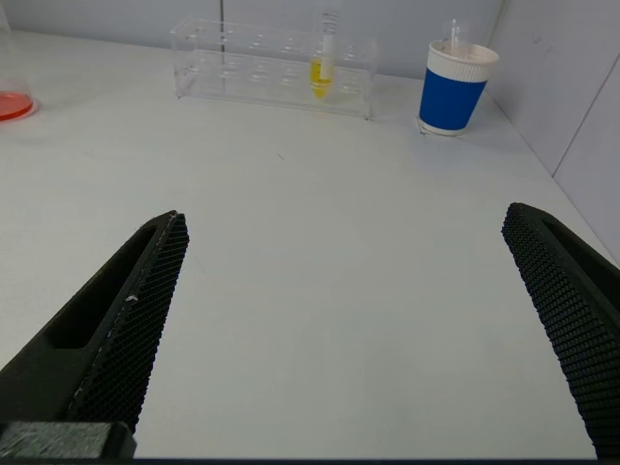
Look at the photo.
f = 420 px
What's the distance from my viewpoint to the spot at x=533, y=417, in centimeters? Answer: 22.8 cm
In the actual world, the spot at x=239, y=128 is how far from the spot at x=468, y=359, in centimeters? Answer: 33.2 cm
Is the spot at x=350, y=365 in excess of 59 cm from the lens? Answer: no
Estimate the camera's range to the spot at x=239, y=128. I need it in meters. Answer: 0.463 m
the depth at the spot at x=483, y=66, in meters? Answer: 0.445 m
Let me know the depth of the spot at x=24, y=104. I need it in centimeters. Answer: 43.5 cm
